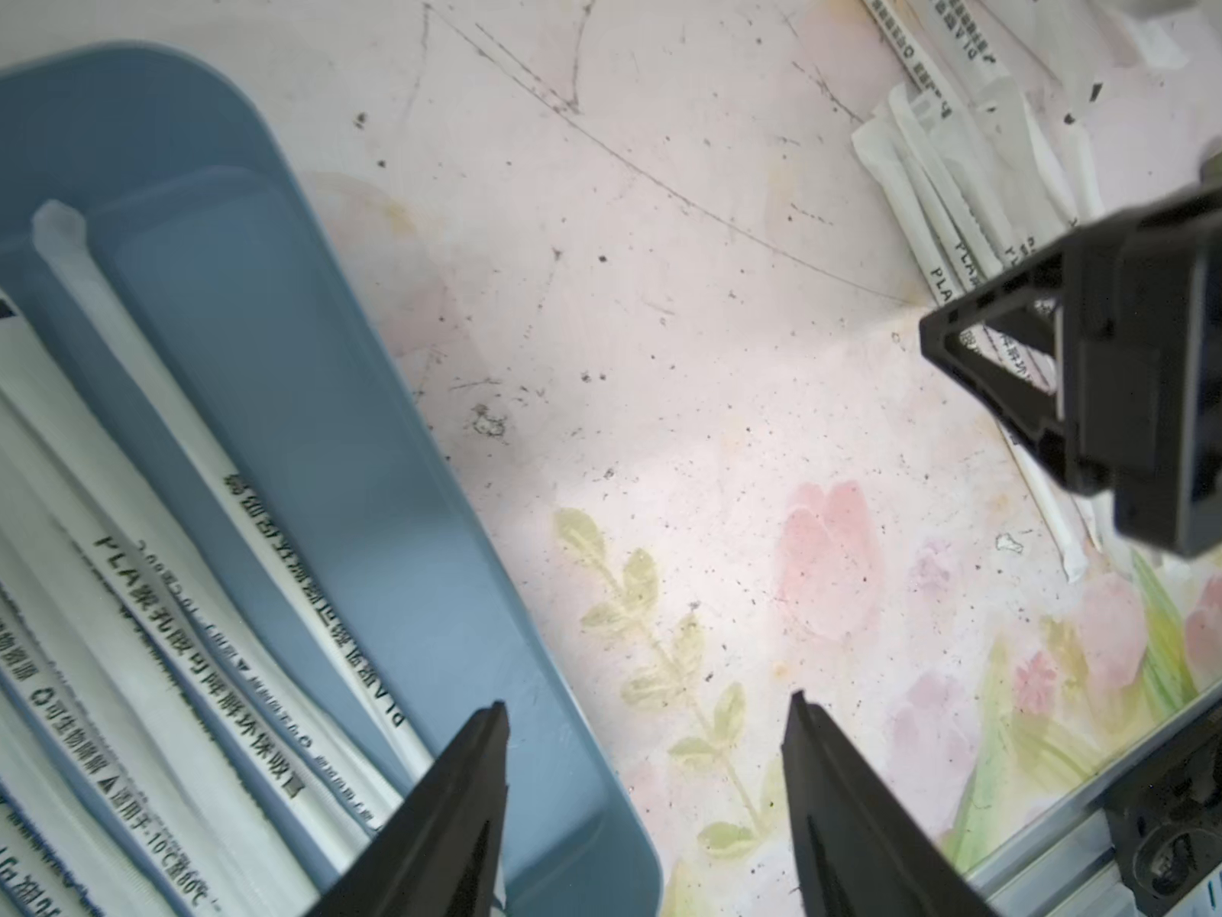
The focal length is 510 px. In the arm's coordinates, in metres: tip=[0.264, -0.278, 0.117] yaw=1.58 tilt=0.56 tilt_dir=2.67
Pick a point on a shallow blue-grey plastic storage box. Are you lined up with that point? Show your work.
Shallow blue-grey plastic storage box: pixel (121, 131)
Spot straight below the gripper: (576, 602)
Error right in the picture ≈ -0.120 m
Error up in the picture ≈ 0.128 m
Picture right, in the arm's axes = (cos(yaw), sin(yaw)) = (cos(1.58), sin(1.58)) = (-0.009, 1.000)
Picture up, in the arm's axes = (-sin(yaw), cos(yaw)) = (-1.000, -0.009)
Move = error right × picture right + error up × picture up = -0.120 × (-0.009, 1.000) + 0.128 × (-1.000, -0.009) = (-0.127, -0.121) m
Goal = tip + move = (0.264, -0.278) + (-0.127, -0.121) = (0.137, -0.399) m
Distance to move = √((-0.127)² + (-0.121)²) = 0.175 m
Lined up (within 0.02 m)? 0.175 ≥ 0.02, so no
